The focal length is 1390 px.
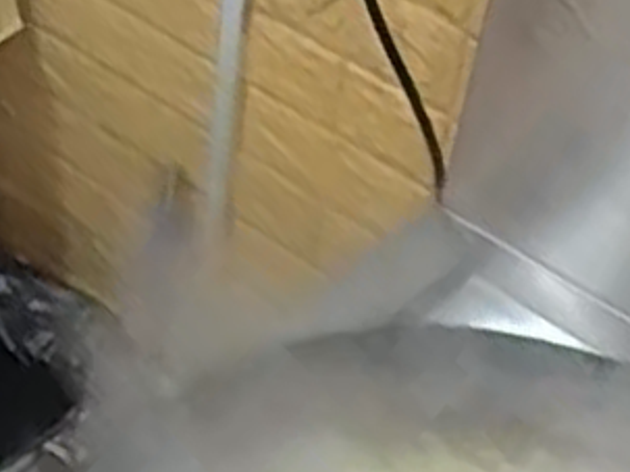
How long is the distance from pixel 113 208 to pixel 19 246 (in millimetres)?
112

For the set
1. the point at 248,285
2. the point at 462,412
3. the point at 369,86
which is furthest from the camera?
the point at 248,285

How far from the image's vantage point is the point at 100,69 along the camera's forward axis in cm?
121.5

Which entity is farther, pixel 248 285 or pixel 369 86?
pixel 248 285

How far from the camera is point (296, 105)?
1.110 m

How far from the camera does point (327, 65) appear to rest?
41.94 inches

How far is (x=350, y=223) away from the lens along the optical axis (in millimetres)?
1130

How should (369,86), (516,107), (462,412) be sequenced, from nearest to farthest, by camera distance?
1. (462,412)
2. (516,107)
3. (369,86)

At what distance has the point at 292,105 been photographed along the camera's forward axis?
1.112m

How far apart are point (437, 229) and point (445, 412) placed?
0.223 metres

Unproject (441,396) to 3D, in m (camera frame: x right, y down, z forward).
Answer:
(0.064, 0.082, 0.734)

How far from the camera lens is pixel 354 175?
1106 mm

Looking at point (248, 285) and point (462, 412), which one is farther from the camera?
point (248, 285)

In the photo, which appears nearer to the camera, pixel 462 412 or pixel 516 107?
pixel 462 412

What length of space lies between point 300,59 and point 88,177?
29.6 cm

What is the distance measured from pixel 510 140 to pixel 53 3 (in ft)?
1.530

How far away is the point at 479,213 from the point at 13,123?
0.514 meters

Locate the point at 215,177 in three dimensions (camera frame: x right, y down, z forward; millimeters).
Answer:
(-85, -50, 1197)

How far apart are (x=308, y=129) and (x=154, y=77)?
0.165m

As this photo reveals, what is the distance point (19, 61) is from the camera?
125.4cm

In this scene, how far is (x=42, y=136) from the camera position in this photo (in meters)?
1.268

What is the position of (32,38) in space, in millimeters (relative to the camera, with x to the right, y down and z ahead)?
(-253, -177, 1225)

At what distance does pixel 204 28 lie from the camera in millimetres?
1151
